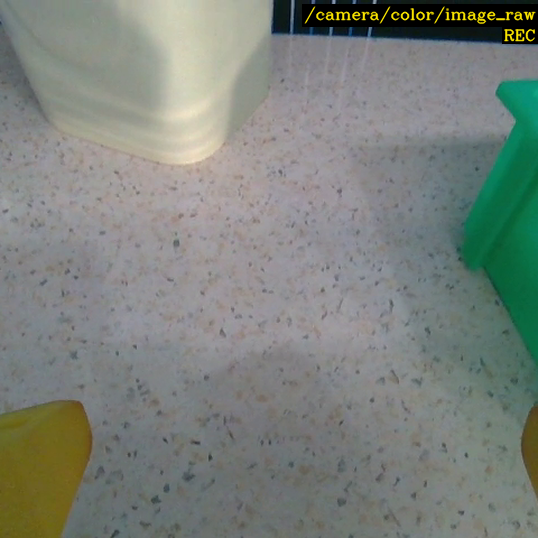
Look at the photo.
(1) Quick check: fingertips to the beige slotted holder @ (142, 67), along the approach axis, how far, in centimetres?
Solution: About 16.5 cm along the axis.
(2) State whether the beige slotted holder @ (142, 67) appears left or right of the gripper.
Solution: left
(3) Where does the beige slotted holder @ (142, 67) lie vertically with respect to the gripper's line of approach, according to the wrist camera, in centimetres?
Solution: Offset is 6.4 cm up.
